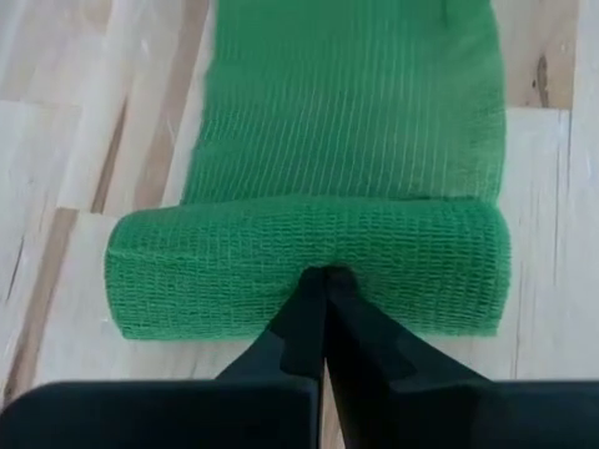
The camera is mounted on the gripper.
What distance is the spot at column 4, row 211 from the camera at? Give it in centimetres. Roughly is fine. 12 cm.
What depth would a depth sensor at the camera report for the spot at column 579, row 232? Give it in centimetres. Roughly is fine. 9 cm.
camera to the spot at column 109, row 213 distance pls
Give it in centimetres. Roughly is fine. 11 cm.
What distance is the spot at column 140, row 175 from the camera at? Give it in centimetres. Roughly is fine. 11 cm.
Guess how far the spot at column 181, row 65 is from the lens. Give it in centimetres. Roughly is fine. 12 cm.
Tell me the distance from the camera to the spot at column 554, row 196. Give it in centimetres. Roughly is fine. 9 cm.
